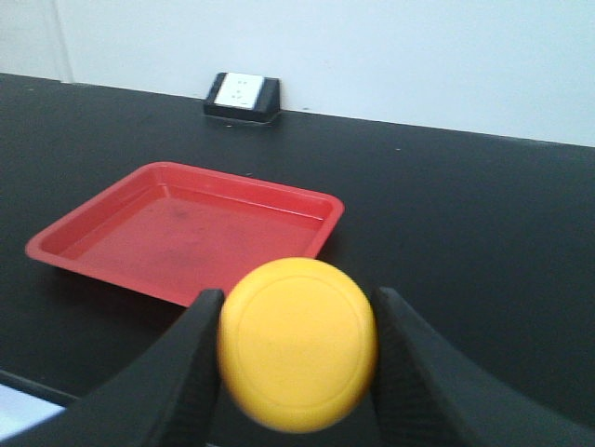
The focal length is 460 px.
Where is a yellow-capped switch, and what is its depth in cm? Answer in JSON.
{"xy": [297, 345], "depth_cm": 9.2}
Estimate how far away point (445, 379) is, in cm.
7.8
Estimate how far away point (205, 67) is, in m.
1.048
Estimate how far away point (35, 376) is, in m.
0.432
